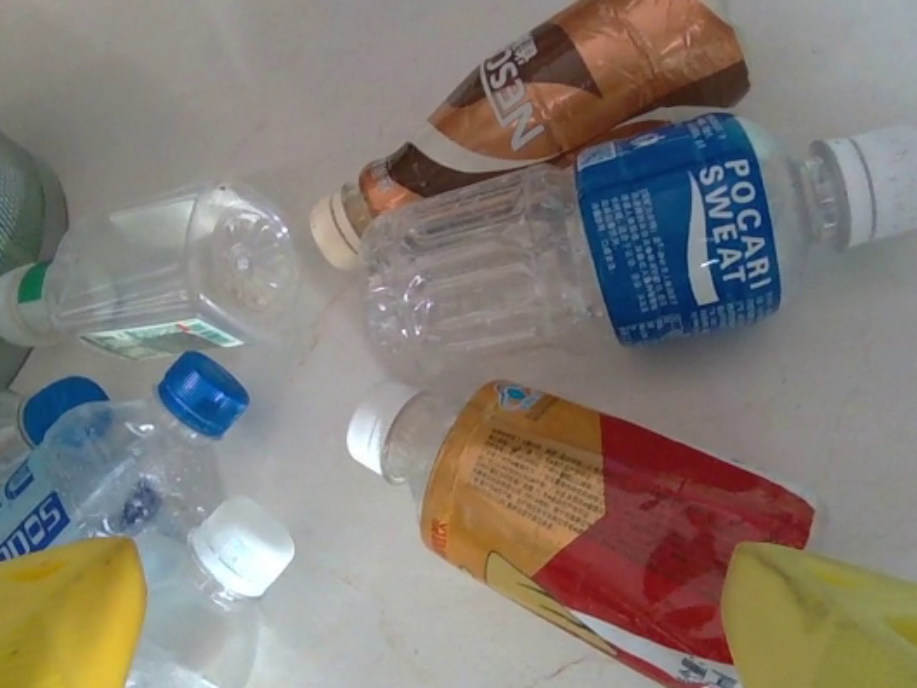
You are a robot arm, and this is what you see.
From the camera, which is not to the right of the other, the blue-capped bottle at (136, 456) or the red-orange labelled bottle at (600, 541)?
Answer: the blue-capped bottle
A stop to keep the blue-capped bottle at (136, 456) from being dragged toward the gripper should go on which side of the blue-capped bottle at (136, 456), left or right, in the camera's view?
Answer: right
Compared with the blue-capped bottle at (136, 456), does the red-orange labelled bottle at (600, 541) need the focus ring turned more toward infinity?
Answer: no
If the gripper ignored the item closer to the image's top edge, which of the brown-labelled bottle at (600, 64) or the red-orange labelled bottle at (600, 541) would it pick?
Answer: the red-orange labelled bottle
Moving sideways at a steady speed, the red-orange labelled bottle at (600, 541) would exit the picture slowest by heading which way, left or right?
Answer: left
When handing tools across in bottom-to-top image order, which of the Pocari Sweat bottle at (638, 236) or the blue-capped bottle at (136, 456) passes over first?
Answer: the blue-capped bottle
